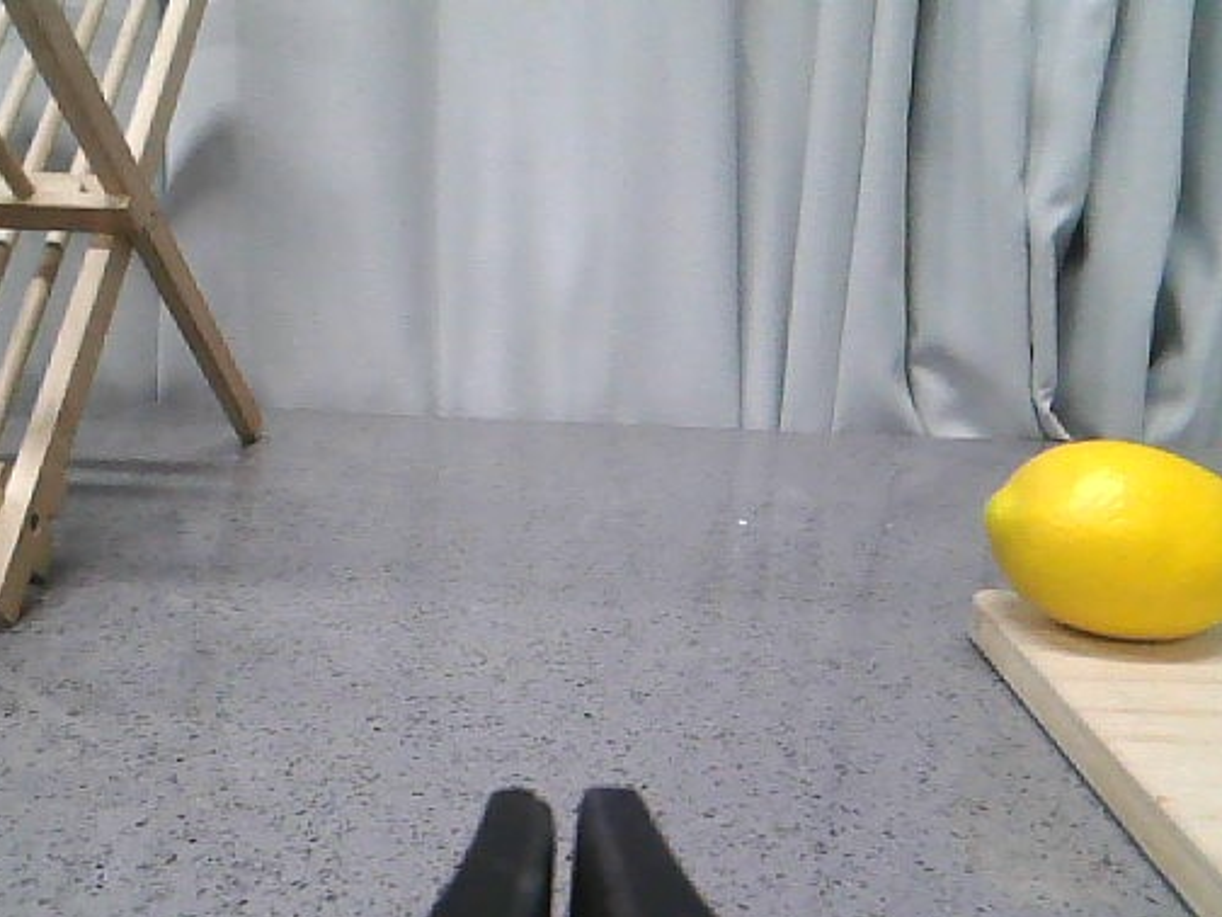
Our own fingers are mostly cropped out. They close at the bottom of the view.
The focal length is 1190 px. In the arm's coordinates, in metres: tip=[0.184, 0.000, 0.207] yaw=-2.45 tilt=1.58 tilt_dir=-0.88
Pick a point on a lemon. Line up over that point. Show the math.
Lemon: at (1116, 534)
Going straight down, the gripper lands: below the image
Offset right in the image ≈ 0.173 m
Offset up in the image ≈ 0.249 m
Image right, in the arm's axes = (cos(yaw), sin(yaw)) = (cos(-2.45), sin(-2.45)) = (-0.770, -0.638)
Image up, in the arm's axes = (-sin(yaw), cos(yaw)) = (0.638, -0.770)
Move = offset right * image right + offset up * image up = 0.173 * (-0.770, -0.638) + 0.249 * (0.638, -0.770) = (0.026, -0.302) m
New position = tip + move = (0.184, 0.000) + (0.026, -0.302) = (0.210, -0.302) m
Distance to move = sqrt(0.026^2 + (-0.302)^2) = 0.303 m
Lined up to begin with (within 0.02 m)? 0.303 >= 0.02, so no
